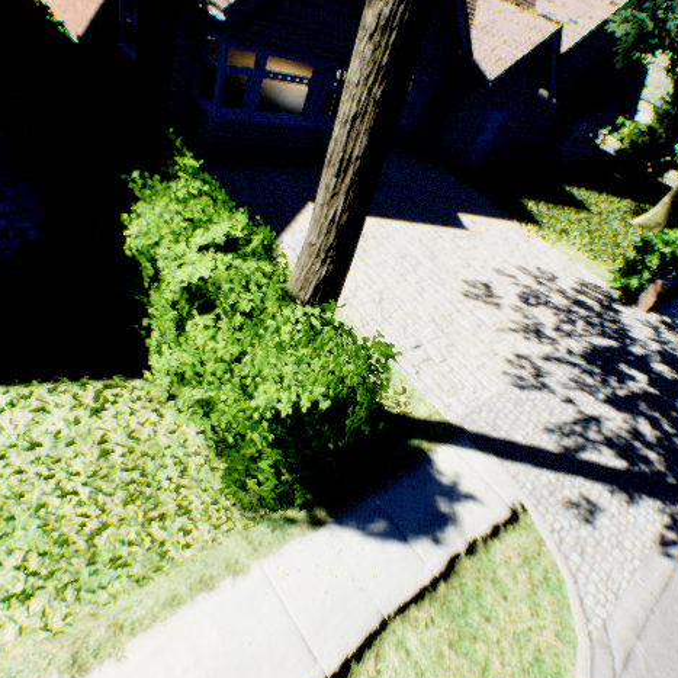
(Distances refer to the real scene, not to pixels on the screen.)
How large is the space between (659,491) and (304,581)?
21.5 feet

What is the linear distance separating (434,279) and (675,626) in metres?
7.44

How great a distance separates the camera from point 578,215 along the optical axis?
62.8ft

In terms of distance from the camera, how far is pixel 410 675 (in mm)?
4423

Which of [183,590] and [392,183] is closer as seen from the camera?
[183,590]

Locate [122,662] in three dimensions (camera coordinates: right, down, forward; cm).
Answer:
(-178, 268, 384)

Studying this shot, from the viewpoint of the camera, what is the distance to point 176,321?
17.7 feet

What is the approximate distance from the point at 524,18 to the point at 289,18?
10458mm

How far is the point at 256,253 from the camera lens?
549 centimetres

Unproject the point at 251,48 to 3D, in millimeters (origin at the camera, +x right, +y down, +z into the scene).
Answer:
(-1937, -6506, 10545)

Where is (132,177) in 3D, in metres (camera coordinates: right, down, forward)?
(-2.41, -1.89, 5.52)

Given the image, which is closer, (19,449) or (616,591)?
(19,449)

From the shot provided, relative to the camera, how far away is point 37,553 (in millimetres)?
4298

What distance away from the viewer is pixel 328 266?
4.90 metres

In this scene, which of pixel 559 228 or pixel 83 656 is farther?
pixel 559 228

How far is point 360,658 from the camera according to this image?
4403 mm

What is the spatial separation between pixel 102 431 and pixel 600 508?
708 centimetres

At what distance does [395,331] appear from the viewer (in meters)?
8.77

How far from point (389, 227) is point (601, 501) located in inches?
313

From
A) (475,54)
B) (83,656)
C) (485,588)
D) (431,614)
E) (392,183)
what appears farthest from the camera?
(475,54)

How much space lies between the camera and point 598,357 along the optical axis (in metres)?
10.6

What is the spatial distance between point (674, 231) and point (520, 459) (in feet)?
41.5

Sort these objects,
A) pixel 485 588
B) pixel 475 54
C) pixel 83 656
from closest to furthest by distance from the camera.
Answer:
pixel 83 656
pixel 485 588
pixel 475 54
